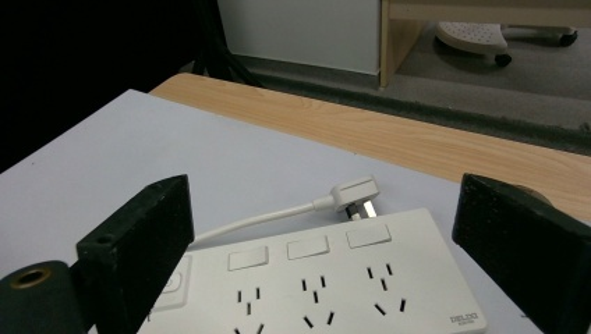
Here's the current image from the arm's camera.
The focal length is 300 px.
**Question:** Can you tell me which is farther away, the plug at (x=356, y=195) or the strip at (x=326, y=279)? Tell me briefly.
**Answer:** The plug is deeper.

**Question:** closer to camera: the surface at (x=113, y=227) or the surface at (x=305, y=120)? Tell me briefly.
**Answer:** The surface at (x=113, y=227) sits closer.

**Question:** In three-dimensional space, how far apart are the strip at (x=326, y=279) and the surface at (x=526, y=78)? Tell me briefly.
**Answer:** 160.5 cm

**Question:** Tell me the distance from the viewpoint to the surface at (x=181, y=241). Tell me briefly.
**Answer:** I'd say 8.7 cm.

